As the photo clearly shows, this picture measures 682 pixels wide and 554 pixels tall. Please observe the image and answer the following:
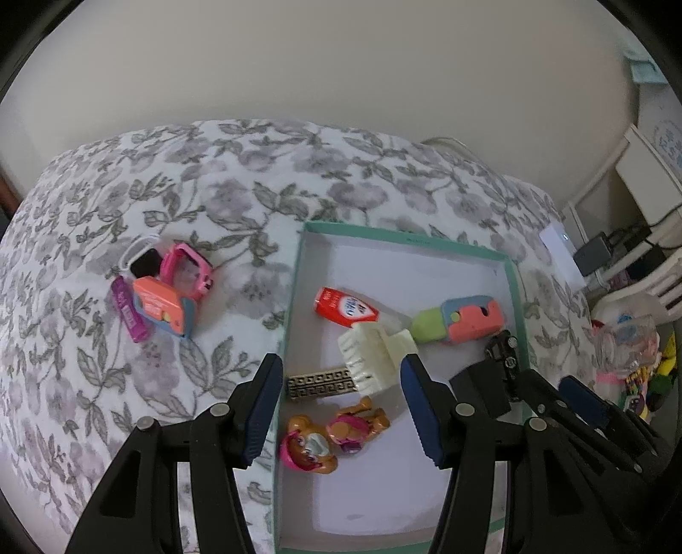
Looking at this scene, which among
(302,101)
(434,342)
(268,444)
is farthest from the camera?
(302,101)

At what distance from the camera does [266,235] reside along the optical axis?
0.262m

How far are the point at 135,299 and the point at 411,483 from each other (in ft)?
0.995

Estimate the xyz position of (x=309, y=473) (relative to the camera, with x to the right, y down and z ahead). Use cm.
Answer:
(-2.5, 14.6, 17.5)

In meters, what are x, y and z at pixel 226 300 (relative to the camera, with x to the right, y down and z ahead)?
(-0.105, 0.007, 0.229)

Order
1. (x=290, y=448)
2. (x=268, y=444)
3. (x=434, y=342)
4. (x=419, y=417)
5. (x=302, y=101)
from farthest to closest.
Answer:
(x=302, y=101), (x=434, y=342), (x=268, y=444), (x=290, y=448), (x=419, y=417)

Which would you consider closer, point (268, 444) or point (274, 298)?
point (268, 444)

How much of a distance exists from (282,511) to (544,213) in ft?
1.881

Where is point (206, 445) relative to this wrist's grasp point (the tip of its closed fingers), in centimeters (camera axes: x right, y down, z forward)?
(-3.7, 0.8, -7.3)

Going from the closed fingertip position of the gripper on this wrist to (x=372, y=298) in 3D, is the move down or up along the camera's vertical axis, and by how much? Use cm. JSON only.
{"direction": "up", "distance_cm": 2.9}

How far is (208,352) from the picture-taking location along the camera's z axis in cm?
20.7

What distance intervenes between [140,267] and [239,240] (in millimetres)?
110

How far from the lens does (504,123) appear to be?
0.322 m

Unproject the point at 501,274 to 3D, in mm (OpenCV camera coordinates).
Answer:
(190, -22, 266)

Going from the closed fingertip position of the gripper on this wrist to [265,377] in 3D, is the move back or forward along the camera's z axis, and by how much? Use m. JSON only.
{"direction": "back", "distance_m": 0.037}

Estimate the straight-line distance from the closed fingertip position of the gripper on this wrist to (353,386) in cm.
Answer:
7.6

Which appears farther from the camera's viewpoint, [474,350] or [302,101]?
[302,101]

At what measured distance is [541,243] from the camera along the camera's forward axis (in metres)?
0.323

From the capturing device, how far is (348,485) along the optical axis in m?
0.174

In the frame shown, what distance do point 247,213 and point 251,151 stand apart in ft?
0.401

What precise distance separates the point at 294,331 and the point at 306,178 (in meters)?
0.192

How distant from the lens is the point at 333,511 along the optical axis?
0.162 m

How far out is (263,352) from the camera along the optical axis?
21.5cm

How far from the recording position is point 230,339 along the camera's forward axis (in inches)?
8.47

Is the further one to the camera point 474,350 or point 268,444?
point 474,350

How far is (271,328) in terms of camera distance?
0.224 metres

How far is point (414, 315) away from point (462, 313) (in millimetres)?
47
